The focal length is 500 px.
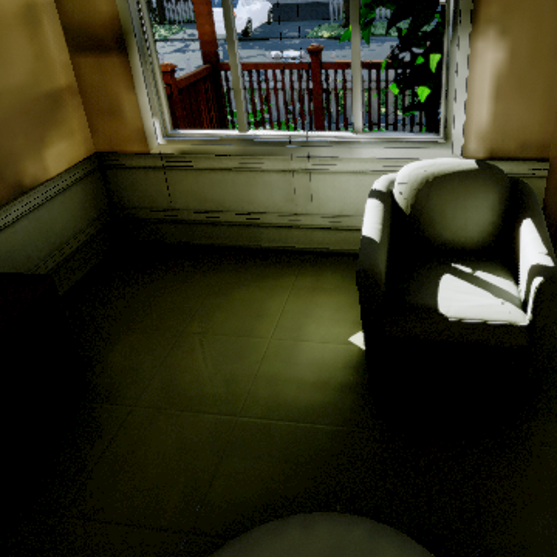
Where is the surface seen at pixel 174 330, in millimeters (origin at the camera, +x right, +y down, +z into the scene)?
(-551, 254, 2915)

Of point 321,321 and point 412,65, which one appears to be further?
point 412,65

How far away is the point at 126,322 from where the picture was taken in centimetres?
303

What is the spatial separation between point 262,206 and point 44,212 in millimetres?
1264

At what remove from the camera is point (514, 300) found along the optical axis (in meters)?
2.02

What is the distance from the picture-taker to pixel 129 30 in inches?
113

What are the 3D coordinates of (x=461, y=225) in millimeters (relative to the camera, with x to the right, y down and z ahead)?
(882, -261, 2267)

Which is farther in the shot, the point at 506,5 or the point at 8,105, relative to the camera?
the point at 8,105

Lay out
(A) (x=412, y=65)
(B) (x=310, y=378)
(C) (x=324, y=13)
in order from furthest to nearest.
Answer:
(C) (x=324, y=13) → (A) (x=412, y=65) → (B) (x=310, y=378)

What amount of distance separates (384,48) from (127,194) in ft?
41.0

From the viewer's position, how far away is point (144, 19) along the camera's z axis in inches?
112

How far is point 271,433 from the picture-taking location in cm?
226

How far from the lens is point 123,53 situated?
9.75 feet

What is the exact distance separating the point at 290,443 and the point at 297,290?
3.50ft

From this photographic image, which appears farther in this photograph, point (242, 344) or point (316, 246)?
point (316, 246)

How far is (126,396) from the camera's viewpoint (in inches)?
101

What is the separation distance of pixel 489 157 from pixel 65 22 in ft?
8.71

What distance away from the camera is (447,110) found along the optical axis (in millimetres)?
2629

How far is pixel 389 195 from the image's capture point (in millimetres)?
2409

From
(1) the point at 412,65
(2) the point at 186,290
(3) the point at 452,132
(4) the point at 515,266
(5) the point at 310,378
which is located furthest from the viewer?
(1) the point at 412,65

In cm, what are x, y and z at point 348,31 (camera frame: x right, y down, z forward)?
(56, -200, 370)

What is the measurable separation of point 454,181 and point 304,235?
1.32 m

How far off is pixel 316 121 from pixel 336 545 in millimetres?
3997
